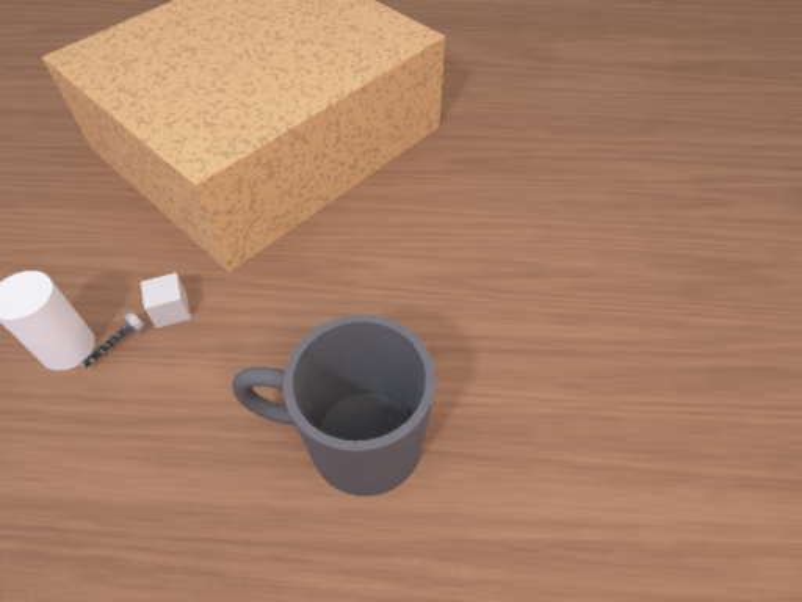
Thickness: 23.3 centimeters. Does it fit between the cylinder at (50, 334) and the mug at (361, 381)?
no
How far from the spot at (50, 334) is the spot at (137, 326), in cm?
4.9 centimeters
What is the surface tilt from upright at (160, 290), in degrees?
90°
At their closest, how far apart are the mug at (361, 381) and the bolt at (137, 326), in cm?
10.3 centimeters
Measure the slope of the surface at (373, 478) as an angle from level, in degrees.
87°
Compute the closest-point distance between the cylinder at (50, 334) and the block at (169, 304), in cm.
3.8 centimeters
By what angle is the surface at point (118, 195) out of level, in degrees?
0°
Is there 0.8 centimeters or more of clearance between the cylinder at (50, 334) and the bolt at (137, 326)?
no
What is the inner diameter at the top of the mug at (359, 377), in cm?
6.4 centimeters
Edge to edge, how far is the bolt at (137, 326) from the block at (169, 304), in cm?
0.5 centimeters
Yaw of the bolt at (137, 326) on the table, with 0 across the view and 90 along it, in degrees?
53°
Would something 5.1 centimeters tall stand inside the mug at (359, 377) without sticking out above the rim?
yes
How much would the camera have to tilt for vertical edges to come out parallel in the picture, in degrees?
54°
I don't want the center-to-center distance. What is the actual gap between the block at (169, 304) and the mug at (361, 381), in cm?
9.0 centimeters
